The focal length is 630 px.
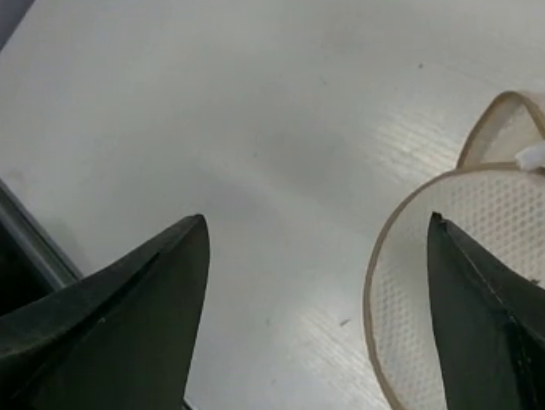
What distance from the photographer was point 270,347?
424 millimetres

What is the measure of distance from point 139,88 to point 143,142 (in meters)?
0.060

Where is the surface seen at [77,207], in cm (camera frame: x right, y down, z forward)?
(-17.3, 0.1, 58.0)

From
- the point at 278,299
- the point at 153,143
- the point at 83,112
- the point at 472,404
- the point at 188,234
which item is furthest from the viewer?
the point at 83,112

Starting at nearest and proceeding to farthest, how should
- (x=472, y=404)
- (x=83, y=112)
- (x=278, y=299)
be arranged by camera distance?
(x=472, y=404) < (x=278, y=299) < (x=83, y=112)

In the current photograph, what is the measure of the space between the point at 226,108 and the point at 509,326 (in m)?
0.445

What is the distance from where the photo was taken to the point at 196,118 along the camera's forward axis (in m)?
0.528

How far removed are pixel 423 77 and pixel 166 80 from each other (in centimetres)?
24.9

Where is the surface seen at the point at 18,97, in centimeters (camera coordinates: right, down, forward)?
(-27.2, -11.7, 69.3)

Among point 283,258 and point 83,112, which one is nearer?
point 283,258

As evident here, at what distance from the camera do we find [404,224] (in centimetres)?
37.7

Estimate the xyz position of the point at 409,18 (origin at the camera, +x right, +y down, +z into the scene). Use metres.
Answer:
(0.099, -0.135, 0.436)

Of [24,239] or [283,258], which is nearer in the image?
[283,258]

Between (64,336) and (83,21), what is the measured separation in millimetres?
646

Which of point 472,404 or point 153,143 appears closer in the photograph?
point 472,404

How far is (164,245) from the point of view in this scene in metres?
0.126

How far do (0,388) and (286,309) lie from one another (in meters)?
0.366

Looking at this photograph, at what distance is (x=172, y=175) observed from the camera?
1.719 feet

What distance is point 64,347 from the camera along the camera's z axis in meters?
0.080

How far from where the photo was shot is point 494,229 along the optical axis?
0.327 meters

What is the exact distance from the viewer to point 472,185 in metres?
0.341

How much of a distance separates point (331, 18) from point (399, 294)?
22.6 centimetres

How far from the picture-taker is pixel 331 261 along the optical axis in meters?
0.417
